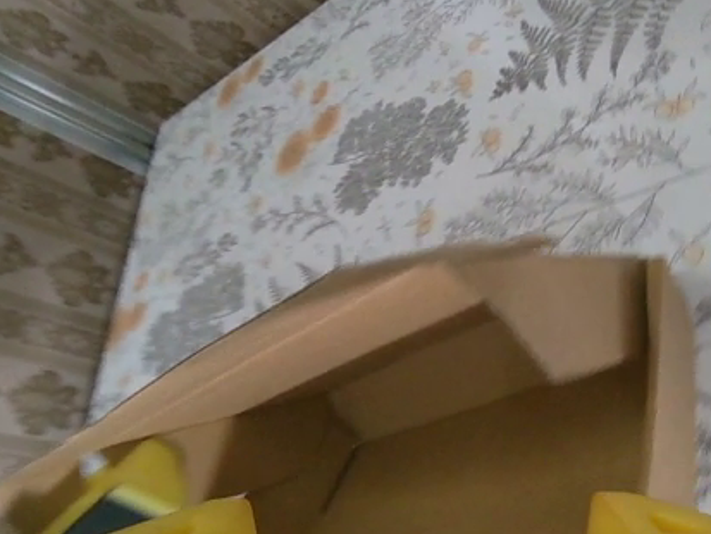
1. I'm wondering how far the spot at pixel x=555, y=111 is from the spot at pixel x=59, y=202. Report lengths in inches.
24.2 inches or so.
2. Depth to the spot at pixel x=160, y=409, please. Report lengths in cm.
24.4 centimetres or so.
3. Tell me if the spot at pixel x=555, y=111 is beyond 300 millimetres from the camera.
yes
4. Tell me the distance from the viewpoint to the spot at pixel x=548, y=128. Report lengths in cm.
Around 36.0 centimetres.
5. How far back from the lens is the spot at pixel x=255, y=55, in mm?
682 millimetres from the camera.
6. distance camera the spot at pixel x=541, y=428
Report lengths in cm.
About 27.8 centimetres.
